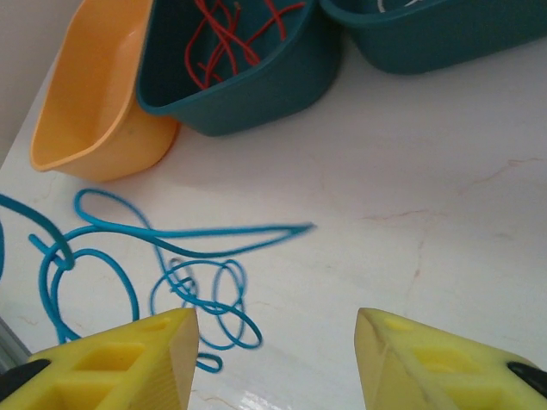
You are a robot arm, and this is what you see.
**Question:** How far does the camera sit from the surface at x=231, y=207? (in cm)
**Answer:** 26.7 centimetres

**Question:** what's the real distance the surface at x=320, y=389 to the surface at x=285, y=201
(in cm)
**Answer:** 12.0 centimetres

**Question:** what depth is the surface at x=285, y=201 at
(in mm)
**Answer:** 242 millimetres

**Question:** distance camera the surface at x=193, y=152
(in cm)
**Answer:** 31.2 centimetres

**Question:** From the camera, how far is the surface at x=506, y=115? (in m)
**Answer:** 0.184 metres

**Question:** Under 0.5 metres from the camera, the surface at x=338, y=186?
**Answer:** yes

